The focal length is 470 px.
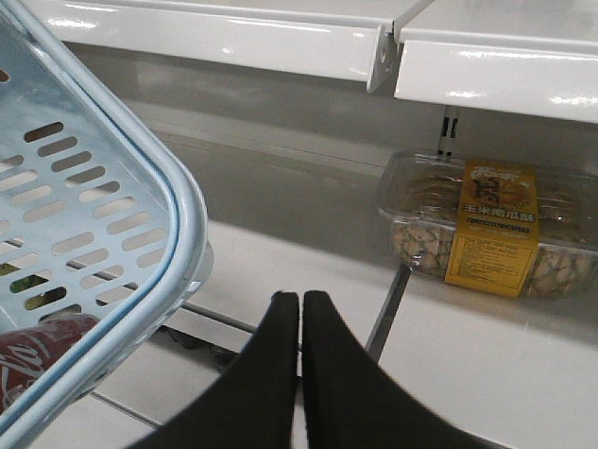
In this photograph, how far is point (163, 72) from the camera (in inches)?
30.57

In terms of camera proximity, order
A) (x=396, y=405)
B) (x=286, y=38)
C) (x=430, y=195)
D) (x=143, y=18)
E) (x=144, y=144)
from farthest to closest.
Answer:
(x=430, y=195)
(x=143, y=18)
(x=286, y=38)
(x=144, y=144)
(x=396, y=405)

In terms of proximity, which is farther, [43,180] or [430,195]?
[430,195]

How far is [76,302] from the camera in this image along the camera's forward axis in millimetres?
330

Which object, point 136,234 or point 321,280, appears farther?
point 321,280

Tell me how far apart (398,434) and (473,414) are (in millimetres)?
370

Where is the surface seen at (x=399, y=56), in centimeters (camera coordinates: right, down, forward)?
(5.3, -9.0, 24.7)

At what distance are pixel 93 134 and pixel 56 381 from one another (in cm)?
21.2

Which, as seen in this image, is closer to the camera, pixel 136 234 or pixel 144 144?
pixel 144 144

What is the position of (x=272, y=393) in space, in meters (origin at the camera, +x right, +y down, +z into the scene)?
(-0.004, 0.026, 0.073)

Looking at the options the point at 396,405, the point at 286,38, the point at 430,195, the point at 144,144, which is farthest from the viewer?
the point at 430,195

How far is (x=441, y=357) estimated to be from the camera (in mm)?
433

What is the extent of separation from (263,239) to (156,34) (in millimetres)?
316

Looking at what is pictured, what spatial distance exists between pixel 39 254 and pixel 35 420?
17.8 centimetres

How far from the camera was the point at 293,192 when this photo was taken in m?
0.68

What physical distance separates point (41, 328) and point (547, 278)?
43.2 centimetres

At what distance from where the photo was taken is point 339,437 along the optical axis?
0.06 meters

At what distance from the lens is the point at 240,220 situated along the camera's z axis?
0.63 m

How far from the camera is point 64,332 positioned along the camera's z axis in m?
0.30

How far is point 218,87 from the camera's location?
0.75 m

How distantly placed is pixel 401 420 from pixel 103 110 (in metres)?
0.20

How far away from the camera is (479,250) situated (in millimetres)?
453

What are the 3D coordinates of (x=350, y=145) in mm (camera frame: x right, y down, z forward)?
(79, -120, 700)
